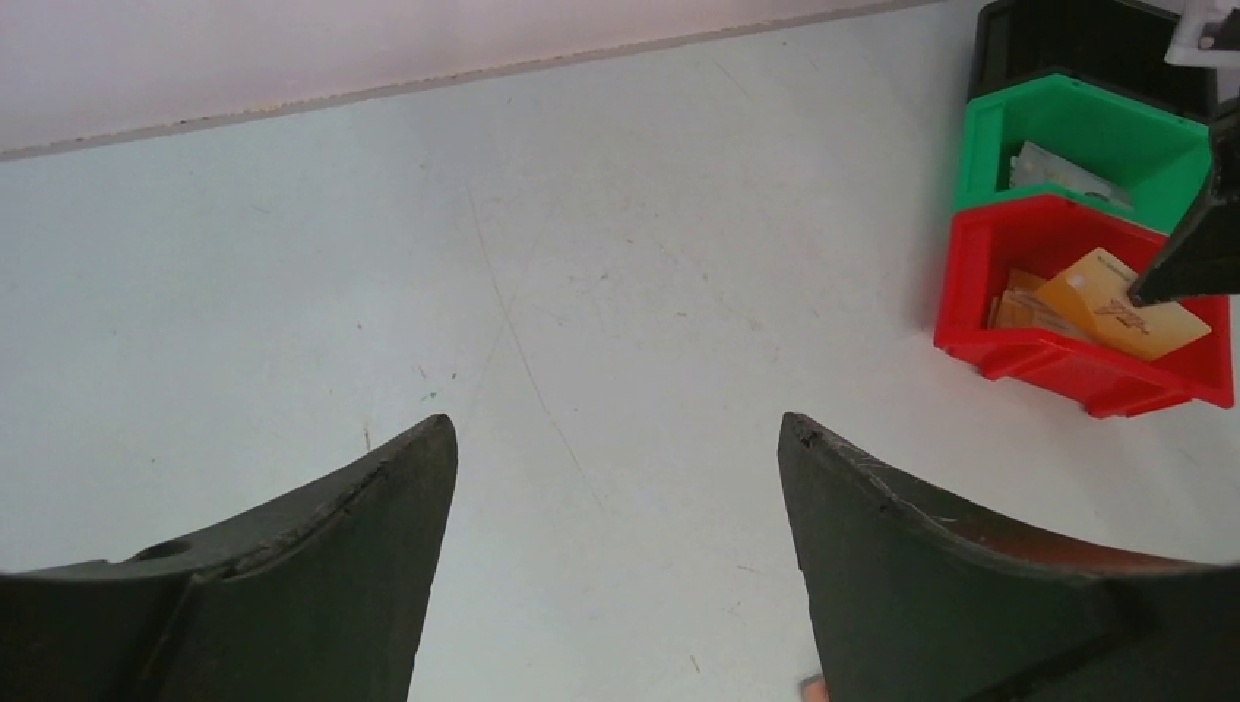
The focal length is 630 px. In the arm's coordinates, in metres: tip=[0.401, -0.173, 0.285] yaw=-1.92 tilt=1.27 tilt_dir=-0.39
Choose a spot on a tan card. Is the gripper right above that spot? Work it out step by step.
Tan card: pixel (1151, 329)
Spot straight below the gripper: (566, 542)
Gap right in the picture ≈ 0.383 m
Gap up in the picture ≈ 0.130 m
Picture right, in the arm's axes = (cos(yaw), sin(yaw)) = (cos(-1.92), sin(-1.92)) = (-0.342, -0.940)
Picture up, in the arm's axes = (-sin(yaw), cos(yaw)) = (0.940, -0.342)
Move = gap right · picture right + gap up · picture up = 0.383 · (-0.342, -0.940) + 0.130 · (0.940, -0.342) = (-0.009, -0.404) m
Goal = tip + move = (0.401, -0.173) + (-0.009, -0.404) = (0.392, -0.577) m
Distance to move = √((-0.009)² + (-0.404)²) = 0.404 m
Lined up (within 0.02 m)? 0.404 ≥ 0.02, so no
